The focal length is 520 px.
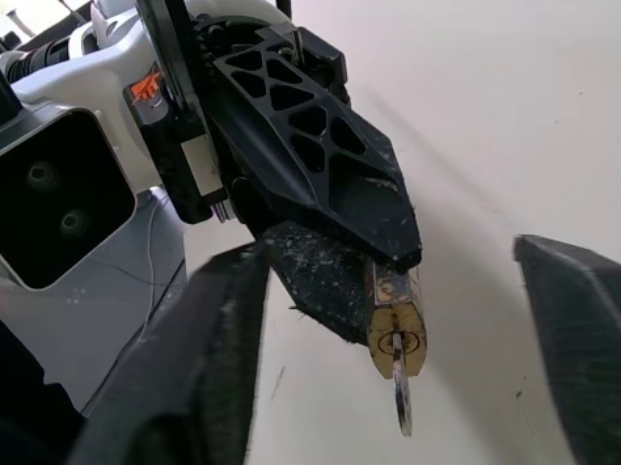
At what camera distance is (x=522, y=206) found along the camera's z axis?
0.23 metres

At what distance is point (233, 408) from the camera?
0.08 m

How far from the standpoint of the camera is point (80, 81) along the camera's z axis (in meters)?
0.14

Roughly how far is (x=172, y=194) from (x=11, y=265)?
0.04 meters

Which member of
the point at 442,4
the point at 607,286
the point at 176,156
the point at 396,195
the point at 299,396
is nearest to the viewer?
the point at 607,286

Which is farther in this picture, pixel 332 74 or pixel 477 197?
pixel 477 197

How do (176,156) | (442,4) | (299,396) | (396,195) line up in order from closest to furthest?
(396,195) < (176,156) < (299,396) < (442,4)

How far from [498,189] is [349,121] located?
164 millimetres

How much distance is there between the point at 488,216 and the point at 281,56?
149 mm

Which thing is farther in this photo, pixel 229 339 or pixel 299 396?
pixel 299 396

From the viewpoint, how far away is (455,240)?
23.7 cm

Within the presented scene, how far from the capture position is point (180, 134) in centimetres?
13.1

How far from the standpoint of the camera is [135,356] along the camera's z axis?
0.07 meters

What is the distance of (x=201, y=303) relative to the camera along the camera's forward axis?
0.08 meters

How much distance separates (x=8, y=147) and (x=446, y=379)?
0.534 ft

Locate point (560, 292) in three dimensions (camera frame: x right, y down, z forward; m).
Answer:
(0.041, 0.010, 0.083)

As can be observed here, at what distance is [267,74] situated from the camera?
0.12 m

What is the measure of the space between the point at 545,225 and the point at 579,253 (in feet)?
0.47

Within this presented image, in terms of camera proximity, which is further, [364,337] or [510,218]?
[510,218]

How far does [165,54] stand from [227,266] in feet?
0.18

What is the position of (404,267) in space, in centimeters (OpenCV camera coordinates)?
(1.6, 0.6, 8.7)

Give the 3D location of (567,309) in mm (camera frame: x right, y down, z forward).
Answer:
(41, 12, 79)

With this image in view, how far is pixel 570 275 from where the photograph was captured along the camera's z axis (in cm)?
7.9
